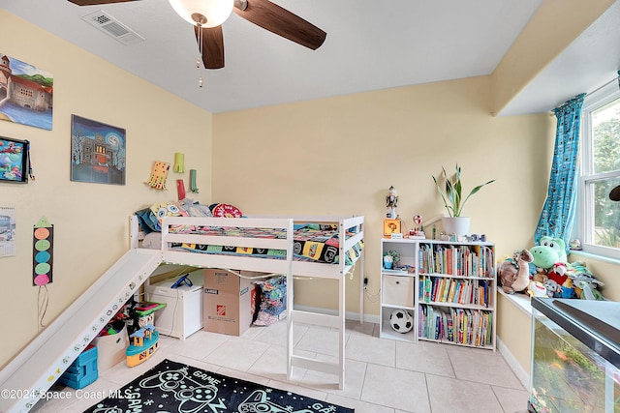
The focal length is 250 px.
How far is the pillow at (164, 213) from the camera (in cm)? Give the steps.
Opposite edges: (150, 207), (187, 216)
Physical span ≈ 38.8 cm
Span in the image = √((187 - 150)² + (216 - 207)²) = 38 px
Distance = focal length × physical span / span in the image = 250 × 38.8 / 38 = 255.3 cm
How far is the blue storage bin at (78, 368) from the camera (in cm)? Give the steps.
Opposite edges: (95, 345), (62, 385)
Physical span ≈ 36.2 cm
Span in the image = √((95 - 62)² + (385 - 345)²) = 52 px
Distance = focal length × physical span / span in the image = 250 × 36.2 / 52 = 174.0 cm
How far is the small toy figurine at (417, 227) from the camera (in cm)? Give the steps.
Opposite edges: (416, 214), (417, 238)
Physical span ≈ 23.6 cm
Span in the image = √((417 - 416)² + (238 - 214)²) = 24 px
Distance = focal length × physical span / span in the image = 250 × 23.6 / 24 = 245.8 cm
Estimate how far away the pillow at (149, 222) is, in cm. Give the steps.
Opposite edges: (143, 208), (152, 232)
Physical span ≈ 25.0 cm
Span in the image = √((152 - 143)² + (232 - 208)²) = 26 px
Distance = focal length × physical span / span in the image = 250 × 25.0 / 26 = 240.4 cm
